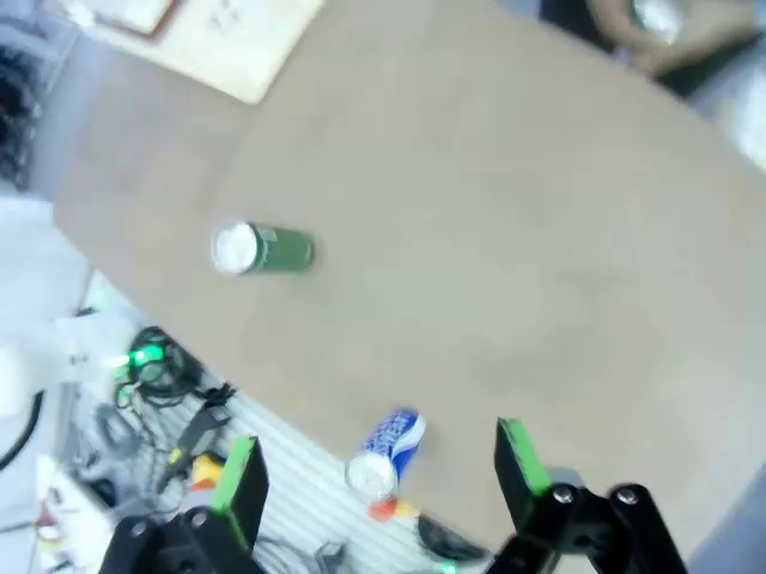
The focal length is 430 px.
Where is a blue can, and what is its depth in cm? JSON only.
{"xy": [376, 469], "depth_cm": 37.0}
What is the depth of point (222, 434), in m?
0.739
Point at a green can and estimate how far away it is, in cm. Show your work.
Location: (243, 248)
Edges: (262, 225), (262, 270)
Span in the image = 270 − 225 = 45 px
Actual span ≈ 4.3 cm
Depth = focal length × actual span / span in the image = 430 × 4.3 / 45 = 41.1 cm
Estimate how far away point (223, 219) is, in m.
0.539
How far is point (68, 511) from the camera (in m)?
0.784
